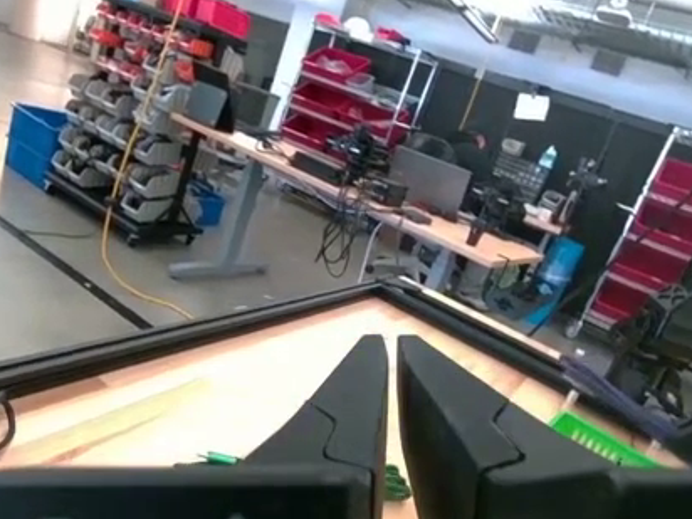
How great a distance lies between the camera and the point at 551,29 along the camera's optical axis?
188.03 inches

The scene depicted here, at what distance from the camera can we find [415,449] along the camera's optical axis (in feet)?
0.29

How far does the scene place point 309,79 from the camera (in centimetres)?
514.5

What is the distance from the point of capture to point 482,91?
4.86m

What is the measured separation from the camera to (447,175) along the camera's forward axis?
8.085 ft

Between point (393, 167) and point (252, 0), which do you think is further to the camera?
point (252, 0)

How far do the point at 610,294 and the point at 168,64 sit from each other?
3.60m

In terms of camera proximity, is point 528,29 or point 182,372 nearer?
point 182,372

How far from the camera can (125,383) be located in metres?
0.42

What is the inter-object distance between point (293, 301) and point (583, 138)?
14.861 ft

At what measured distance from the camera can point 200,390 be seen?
0.44m

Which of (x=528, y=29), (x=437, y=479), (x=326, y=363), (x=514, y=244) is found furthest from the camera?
(x=528, y=29)

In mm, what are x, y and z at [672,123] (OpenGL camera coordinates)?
(2712, 1129, -4500)

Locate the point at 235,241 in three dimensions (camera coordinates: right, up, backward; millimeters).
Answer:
(-628, 105, -3117)

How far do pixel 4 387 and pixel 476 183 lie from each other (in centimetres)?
242.5

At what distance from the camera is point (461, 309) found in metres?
0.91

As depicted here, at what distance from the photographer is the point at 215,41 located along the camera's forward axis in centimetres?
287.1

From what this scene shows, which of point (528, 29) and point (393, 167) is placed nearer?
point (393, 167)

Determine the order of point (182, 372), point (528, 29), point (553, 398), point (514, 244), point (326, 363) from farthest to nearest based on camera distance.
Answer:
1. point (528, 29)
2. point (514, 244)
3. point (553, 398)
4. point (326, 363)
5. point (182, 372)

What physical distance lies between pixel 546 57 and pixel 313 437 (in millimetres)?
5392

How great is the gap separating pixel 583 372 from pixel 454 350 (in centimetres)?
17.9

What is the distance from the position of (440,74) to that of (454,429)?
17.470ft

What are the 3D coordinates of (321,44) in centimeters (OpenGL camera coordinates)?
(-23.5, 208.7, -530.8)
